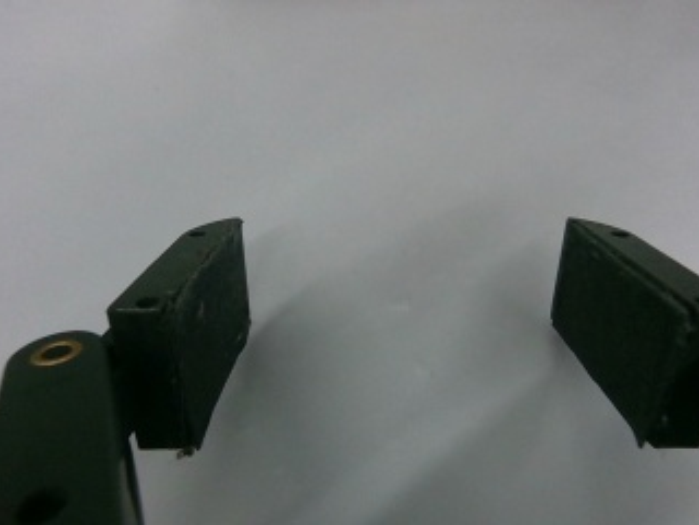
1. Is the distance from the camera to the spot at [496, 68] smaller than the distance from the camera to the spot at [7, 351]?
No.
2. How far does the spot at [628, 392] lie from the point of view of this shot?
7.6 cm.
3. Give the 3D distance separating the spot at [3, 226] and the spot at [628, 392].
15.7 cm.
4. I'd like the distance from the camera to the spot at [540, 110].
14.2 cm.
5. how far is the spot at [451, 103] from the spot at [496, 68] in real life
2.2 cm.
